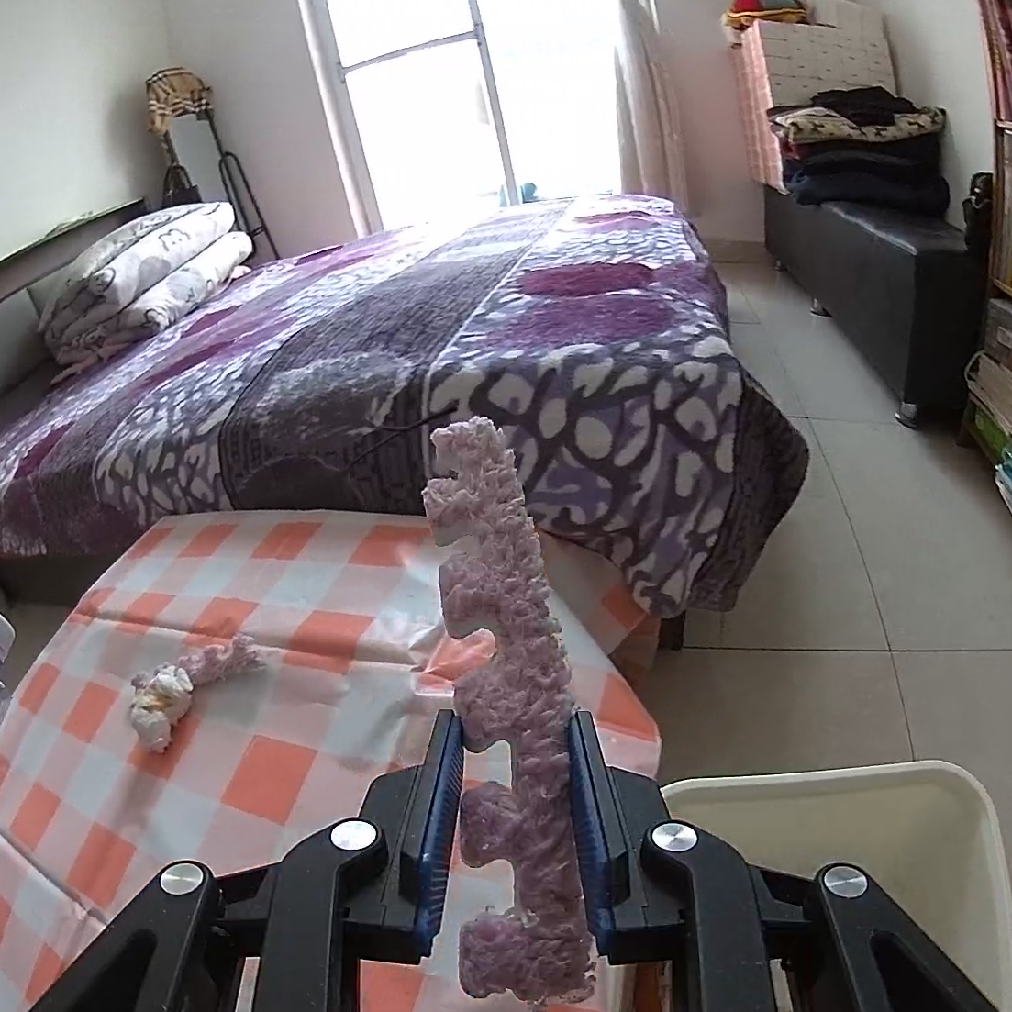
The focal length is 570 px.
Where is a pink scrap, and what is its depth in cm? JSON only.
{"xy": [535, 950], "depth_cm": 9.9}
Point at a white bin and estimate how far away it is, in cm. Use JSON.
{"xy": [917, 827], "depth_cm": 26.0}
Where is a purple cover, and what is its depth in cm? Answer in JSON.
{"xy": [575, 321], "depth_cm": 53.6}
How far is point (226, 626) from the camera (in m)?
0.414
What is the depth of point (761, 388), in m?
0.462
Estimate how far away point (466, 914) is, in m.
0.247
